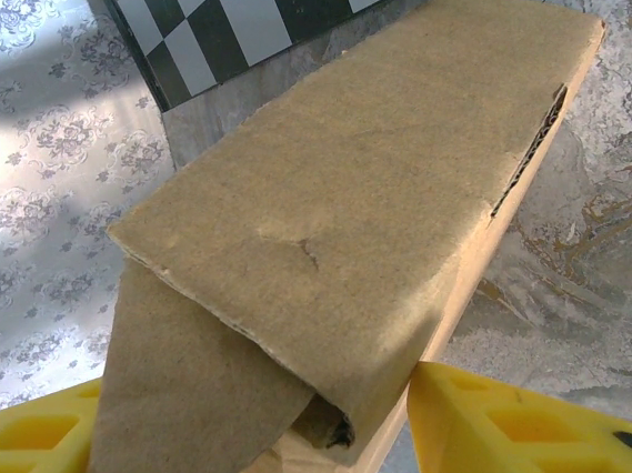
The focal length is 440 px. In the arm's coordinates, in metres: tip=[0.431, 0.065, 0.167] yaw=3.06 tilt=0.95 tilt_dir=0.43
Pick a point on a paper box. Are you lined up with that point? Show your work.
Paper box: at (310, 261)
Spot straight below the gripper: (595, 119)
Offset right in the image ≈ -0.003 m
Offset up in the image ≈ 0.036 m (measured in the arm's xy plane; from this camera angle, the point appears below the landing spot)
Image right, in the arm's axes = (cos(yaw), sin(yaw)) = (cos(3.06), sin(3.06)) = (-0.997, 0.082)
Image up, in the arm's axes = (-sin(yaw), cos(yaw)) = (-0.082, -0.997)
Move = offset right × image right + offset up × image up = -0.003 × (-0.997, 0.082) + 0.036 × (-0.082, -0.997) = (0.000, -0.036) m
Goal = tip + move = (0.431, 0.065) + (0.000, -0.036) = (0.431, 0.029) m
Distance to move = √(0.000² + (-0.036)²) = 0.036 m
Lined up (within 0.02 m)? 0.036 ≥ 0.02, so no
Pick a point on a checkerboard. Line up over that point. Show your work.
Checkerboard: at (203, 18)
Spot straight below the gripper: (595, 119)
Offset right in the image ≈ -0.185 m
Offset up in the image ≈ -0.009 m (measured in the arm's xy plane; from this camera angle, the point appears above the landing spot)
Image right, in the arm's axes = (cos(yaw), sin(yaw)) = (cos(3.06), sin(3.06)) = (-0.997, 0.082)
Image up, in the arm's axes = (-sin(yaw), cos(yaw)) = (-0.082, -0.997)
Move = offset right × image right + offset up × image up = -0.185 × (-0.997, 0.082) + (-0.009) × (-0.082, -0.997) = (0.185, -0.006) m
Goal = tip + move = (0.431, 0.065) + (0.185, -0.006) = (0.616, 0.059) m
Distance to move = √(0.185² + (-0.006)²) = 0.185 m
Lined up already (within 0.02 m)? 0.185 ≥ 0.02, so no
